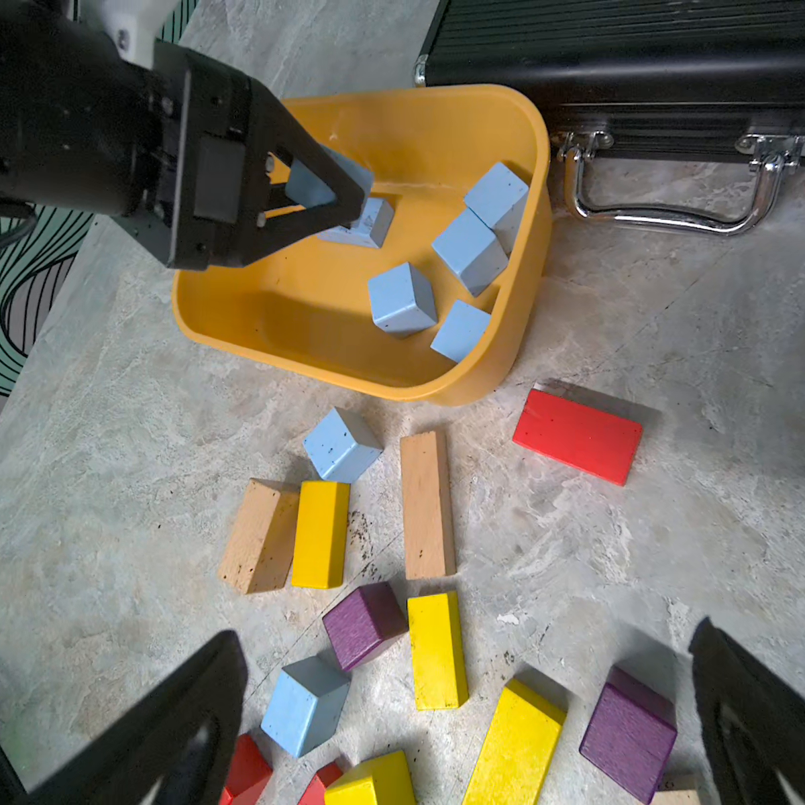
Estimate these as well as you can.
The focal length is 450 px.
Question: If this image were projected onto a thin screen and watched from behind the screen, would the red wooden block at <569, 431> appear to the left or right of the blue cube at <300, 719>?
Answer: left

Question: If I exchange the positions of the blue cube at <300, 719> and the red wooden block at <569, 431>, which way does the blue cube at <300, 719> travel in this photo, left or right?
Answer: right

